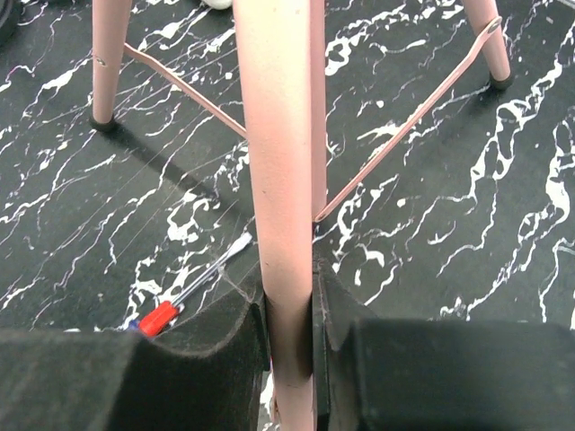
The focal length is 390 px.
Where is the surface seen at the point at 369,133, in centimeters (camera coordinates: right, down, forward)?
(6.9, -6.8, 32.1)

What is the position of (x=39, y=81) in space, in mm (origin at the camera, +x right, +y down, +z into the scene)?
(-226, -123, 370)

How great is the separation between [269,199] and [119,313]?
25.0 centimetres

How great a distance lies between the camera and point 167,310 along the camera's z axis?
27.4 cm

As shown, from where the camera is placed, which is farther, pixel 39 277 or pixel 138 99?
pixel 138 99

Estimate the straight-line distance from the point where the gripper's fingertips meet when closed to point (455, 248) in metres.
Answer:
0.183

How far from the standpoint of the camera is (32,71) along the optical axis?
37.5 cm

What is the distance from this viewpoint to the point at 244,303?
96mm

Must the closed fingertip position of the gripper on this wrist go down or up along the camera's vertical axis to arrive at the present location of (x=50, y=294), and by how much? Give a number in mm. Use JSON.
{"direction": "down", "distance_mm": 40}

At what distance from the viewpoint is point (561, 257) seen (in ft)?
0.895

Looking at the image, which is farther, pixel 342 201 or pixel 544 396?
pixel 342 201

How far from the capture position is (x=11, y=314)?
0.301 meters

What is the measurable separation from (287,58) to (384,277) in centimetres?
23.5

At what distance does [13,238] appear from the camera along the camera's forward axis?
0.322 metres

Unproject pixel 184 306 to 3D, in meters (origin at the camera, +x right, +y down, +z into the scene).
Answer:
(-0.075, 0.067, 0.290)

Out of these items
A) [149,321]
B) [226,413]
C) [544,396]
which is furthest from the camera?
[149,321]

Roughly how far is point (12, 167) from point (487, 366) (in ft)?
1.322

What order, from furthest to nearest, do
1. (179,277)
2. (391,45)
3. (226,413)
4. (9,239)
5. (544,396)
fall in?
(391,45) > (9,239) > (179,277) > (226,413) > (544,396)

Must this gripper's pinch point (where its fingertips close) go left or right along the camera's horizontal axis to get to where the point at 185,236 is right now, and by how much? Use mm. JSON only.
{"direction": "left", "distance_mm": 81}

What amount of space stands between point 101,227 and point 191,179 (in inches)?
3.16

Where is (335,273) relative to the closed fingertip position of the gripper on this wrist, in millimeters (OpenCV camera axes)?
(34, 24, 137)

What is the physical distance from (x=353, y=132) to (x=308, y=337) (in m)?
0.241

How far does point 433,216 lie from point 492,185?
0.055m

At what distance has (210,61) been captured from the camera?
359 mm

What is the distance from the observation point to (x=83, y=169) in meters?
0.336

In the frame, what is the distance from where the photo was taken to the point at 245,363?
2.76 inches

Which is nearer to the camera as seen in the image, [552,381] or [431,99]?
[552,381]
